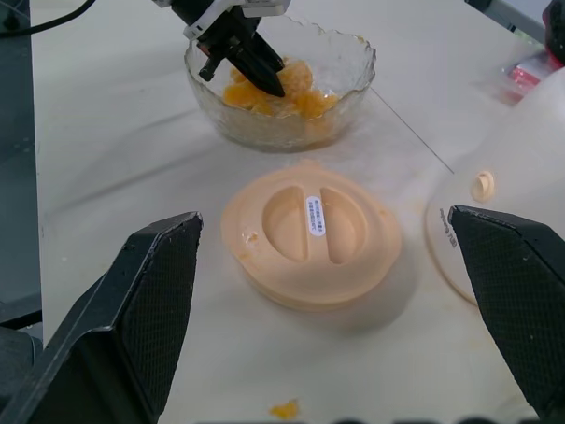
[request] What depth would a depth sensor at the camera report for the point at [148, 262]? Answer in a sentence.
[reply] The distance between the lens and the point at [148, 262] is 6.9 cm.
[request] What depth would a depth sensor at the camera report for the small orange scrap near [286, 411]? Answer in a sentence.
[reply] The distance between the lens and the small orange scrap near [286, 411] is 22.0 cm.
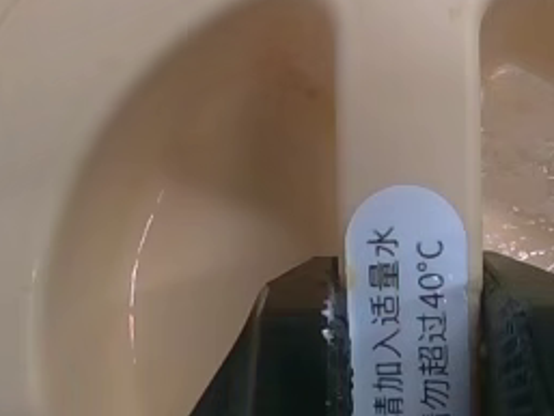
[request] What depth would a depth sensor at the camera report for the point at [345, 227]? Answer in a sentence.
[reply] The distance between the lens and the point at [345, 227] is 9.0 cm.
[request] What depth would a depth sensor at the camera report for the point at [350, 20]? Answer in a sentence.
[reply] The distance between the lens and the point at [350, 20] is 9.6 cm.
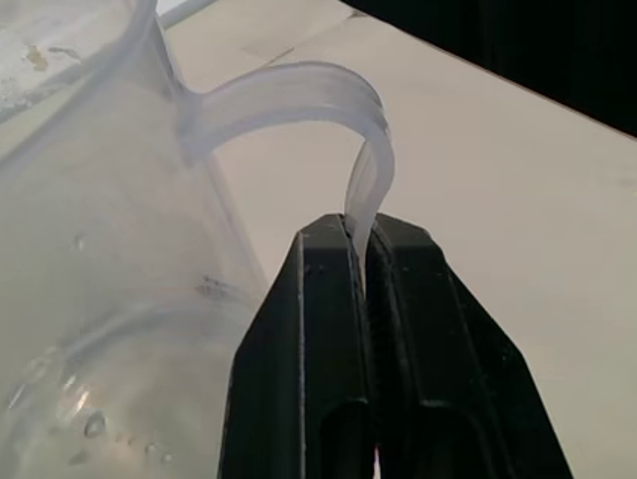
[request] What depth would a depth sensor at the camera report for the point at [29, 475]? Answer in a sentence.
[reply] The distance between the lens and the point at [29, 475] is 14.1 cm.
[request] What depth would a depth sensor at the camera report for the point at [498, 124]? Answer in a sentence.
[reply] The distance between the lens and the point at [498, 124] is 22.5 cm.
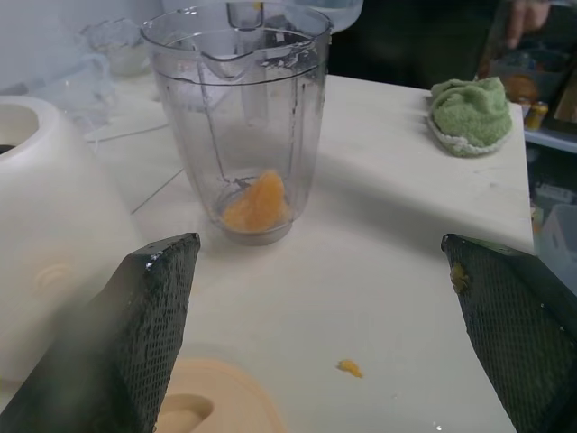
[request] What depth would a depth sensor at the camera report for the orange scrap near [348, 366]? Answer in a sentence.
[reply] The distance between the lens and the orange scrap near [348, 366] is 24.1 cm.
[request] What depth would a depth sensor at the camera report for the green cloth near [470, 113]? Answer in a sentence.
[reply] The distance between the lens and the green cloth near [470, 113] is 44.1 cm.
